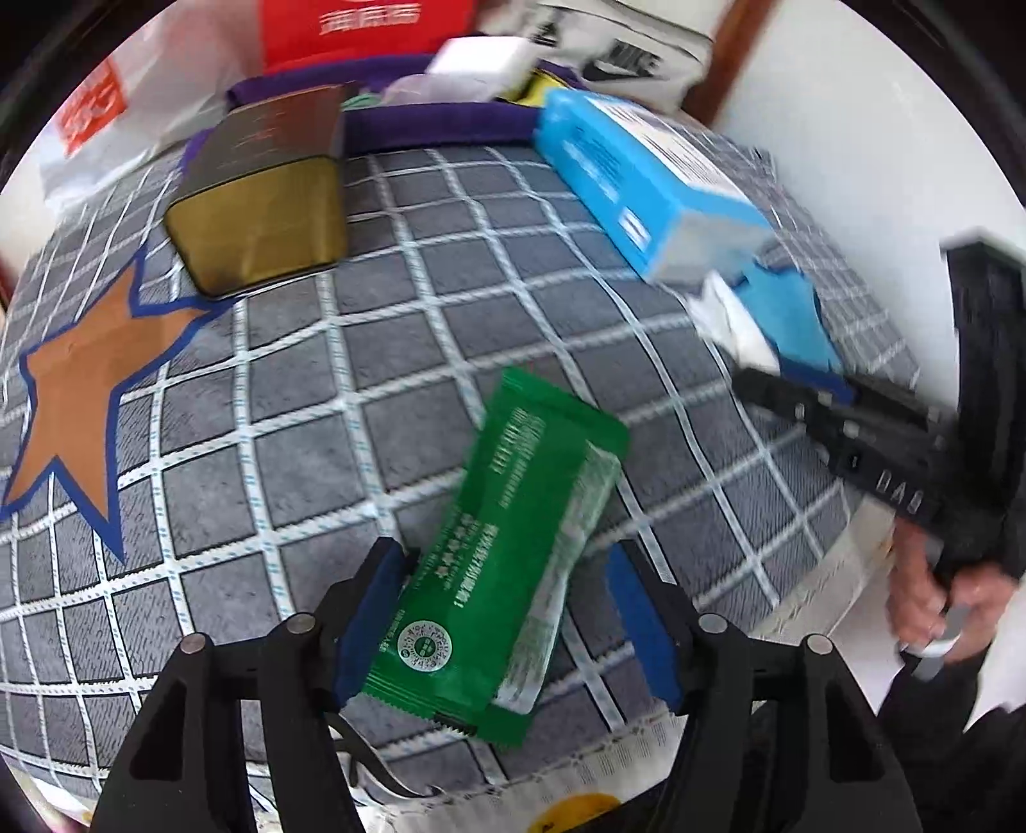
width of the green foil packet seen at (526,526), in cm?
~4.5 cm
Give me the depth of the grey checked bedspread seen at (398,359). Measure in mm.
~145 mm
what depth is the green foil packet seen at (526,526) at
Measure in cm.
~12.7 cm
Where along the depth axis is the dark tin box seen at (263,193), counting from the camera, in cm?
~10.7 cm
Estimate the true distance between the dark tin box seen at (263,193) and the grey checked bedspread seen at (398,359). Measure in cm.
~9.1 cm
